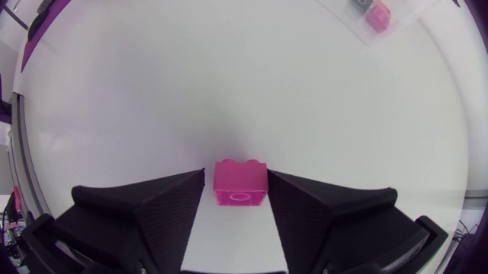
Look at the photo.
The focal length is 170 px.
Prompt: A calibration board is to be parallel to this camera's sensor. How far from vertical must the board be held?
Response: 82 degrees

